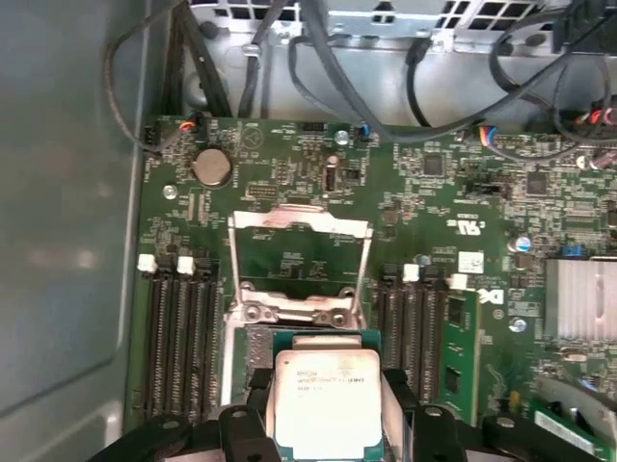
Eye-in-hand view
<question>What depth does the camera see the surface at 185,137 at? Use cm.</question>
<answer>Depth: 21.7 centimeters.</answer>
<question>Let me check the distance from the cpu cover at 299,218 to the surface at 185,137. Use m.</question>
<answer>About 0.080 meters apart.</answer>
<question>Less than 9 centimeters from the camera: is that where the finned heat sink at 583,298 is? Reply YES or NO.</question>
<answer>NO</answer>
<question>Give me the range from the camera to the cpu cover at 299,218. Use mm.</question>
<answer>211 millimeters from the camera.</answer>
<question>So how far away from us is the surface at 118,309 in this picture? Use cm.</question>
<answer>20.0 centimeters, roughly.</answer>
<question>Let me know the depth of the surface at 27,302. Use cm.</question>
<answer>13.6 centimeters, roughly.</answer>
